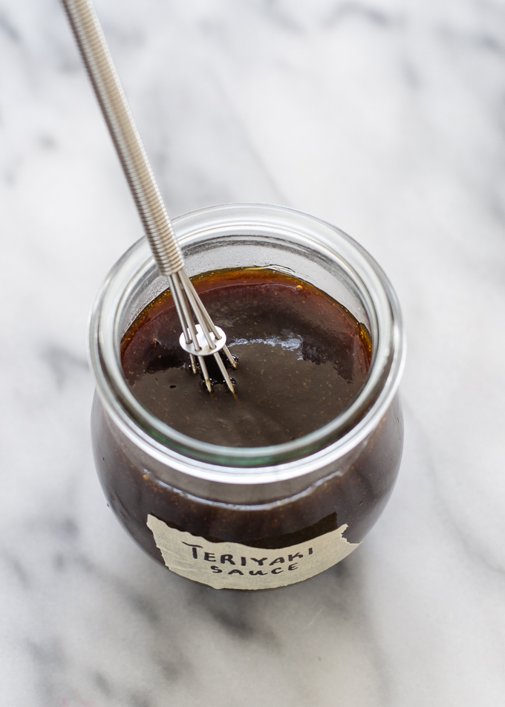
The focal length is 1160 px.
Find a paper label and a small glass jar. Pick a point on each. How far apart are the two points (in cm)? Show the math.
Paper label: pixel (246, 558), depth ≈ 28.7 cm
Small glass jar: pixel (249, 483), depth ≈ 26.4 cm
Gap in the image plane ≈ 2.1 cm
Depth gap = 28.7 - 26.4 = 2.3 cm
Total distance = √(gap in the image plane² + depth gap²) = √(2.1² + 2.3²) = 3.1 cm
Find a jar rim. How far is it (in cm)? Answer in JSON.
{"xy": [266, 455], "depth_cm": 25.8}
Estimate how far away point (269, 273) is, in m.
0.32
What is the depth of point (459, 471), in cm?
36.1
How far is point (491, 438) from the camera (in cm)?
36.7
